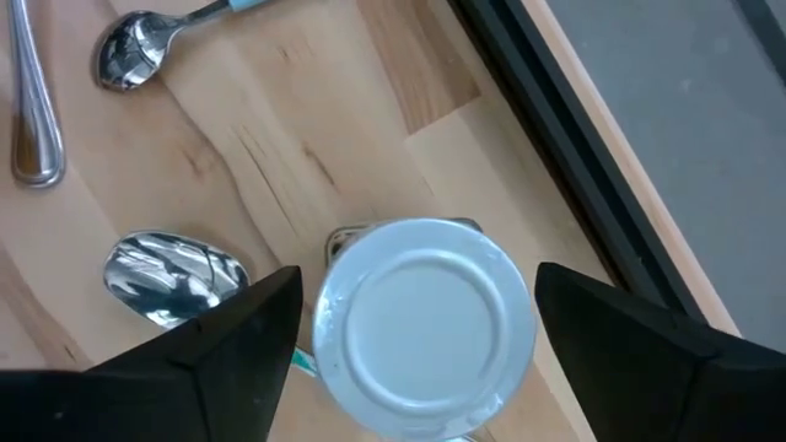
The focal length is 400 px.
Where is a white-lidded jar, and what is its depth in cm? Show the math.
Location: (418, 324)
Edge pixels: (313, 330), (534, 330)
Span in the image = 534 − 313 = 221 px
Actual span ≈ 4.4 cm
Distance from the camera = focal length × actual span / span in the image = 400 × 4.4 / 221 = 8.0 cm
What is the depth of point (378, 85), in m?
0.186
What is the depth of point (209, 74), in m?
0.182
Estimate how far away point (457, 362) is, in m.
0.077
